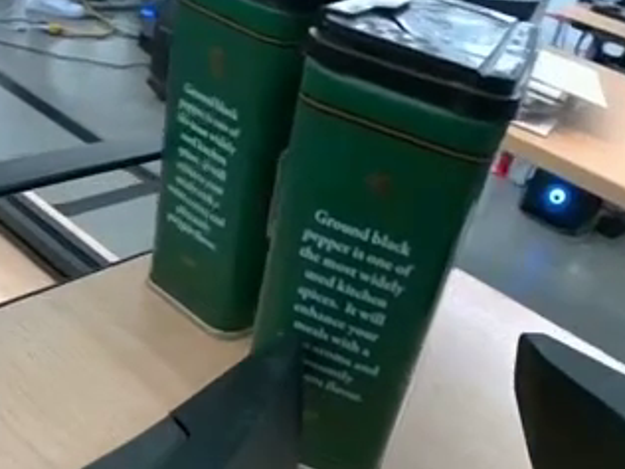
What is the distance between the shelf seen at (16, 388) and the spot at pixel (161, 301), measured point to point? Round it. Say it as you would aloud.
Four centimetres.
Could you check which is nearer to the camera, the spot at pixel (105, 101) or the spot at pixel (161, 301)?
The spot at pixel (161, 301).
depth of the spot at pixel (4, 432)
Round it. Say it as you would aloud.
Twelve centimetres.
